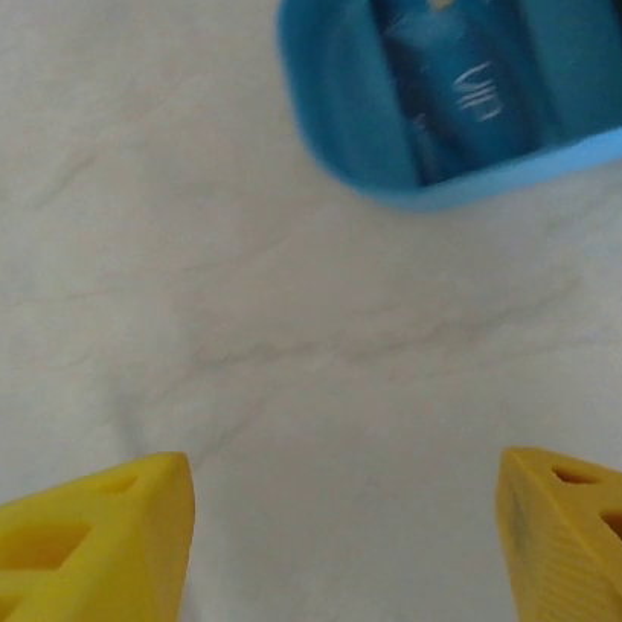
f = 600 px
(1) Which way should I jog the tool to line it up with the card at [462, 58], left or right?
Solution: right
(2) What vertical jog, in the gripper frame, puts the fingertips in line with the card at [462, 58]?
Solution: up 4.1 centimeters
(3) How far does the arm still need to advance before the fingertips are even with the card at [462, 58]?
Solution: 16.7 centimeters
